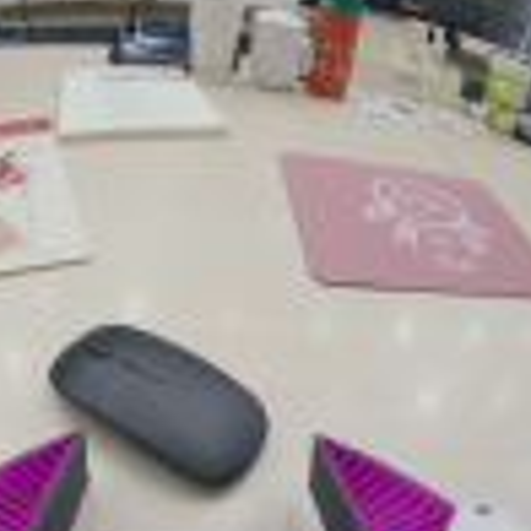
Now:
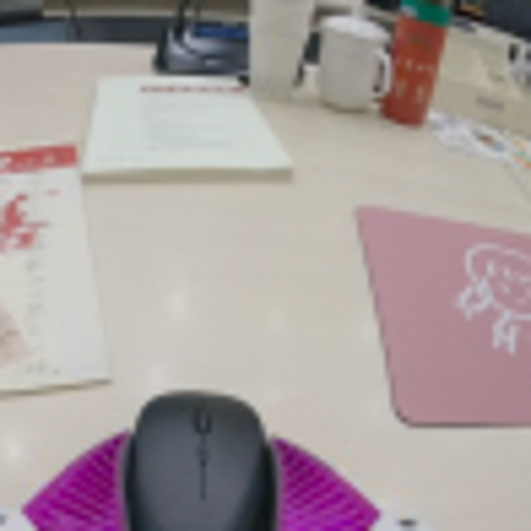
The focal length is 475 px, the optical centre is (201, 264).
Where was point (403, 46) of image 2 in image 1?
[322, 31]
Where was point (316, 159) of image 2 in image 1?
[248, 123]
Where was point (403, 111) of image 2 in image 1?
[325, 86]
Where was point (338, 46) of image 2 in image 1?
[266, 34]
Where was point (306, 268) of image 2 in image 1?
[238, 191]
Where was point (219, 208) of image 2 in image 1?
[169, 156]
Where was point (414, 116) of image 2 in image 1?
[335, 91]
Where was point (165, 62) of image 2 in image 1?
[119, 56]
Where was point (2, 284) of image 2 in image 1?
[2, 207]
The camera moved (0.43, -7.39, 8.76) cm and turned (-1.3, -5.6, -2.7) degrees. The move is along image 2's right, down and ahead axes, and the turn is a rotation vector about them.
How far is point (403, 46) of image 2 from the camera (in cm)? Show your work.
Same point in image 1: (322, 31)
Lens distortion: too large to triangulate
Depth by eye ≈ 50.4 cm
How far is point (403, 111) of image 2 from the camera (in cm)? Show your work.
Same point in image 1: (325, 86)
Lens distortion: too large to triangulate
Depth by eye ≈ 54.4 cm
